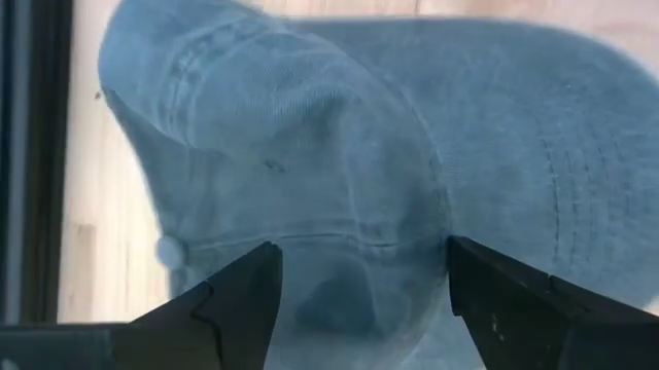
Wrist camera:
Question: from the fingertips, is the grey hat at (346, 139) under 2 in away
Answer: yes

